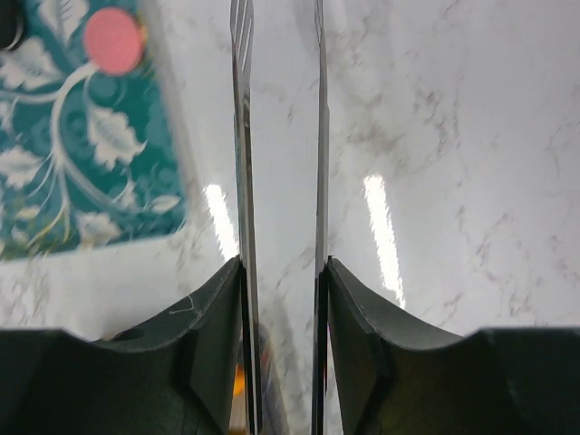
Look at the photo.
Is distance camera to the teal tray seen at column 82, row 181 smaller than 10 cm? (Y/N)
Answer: N.
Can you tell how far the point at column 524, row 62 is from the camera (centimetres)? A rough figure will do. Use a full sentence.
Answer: The camera sees the point at column 524, row 62 at a depth of 24 cm.
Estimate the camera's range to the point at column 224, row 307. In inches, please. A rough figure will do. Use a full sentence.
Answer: The point at column 224, row 307 has a depth from the camera of 4 in.
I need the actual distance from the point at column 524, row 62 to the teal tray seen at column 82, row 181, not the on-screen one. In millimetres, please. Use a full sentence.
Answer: A straight line from the point at column 524, row 62 to the teal tray seen at column 82, row 181 would be 344 mm long.
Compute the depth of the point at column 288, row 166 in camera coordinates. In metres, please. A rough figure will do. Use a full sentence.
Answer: The point at column 288, row 166 appears at a camera distance of 0.27 m.
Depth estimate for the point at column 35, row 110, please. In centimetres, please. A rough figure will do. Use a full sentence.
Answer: The z-distance from the camera to the point at column 35, row 110 is 28 cm.
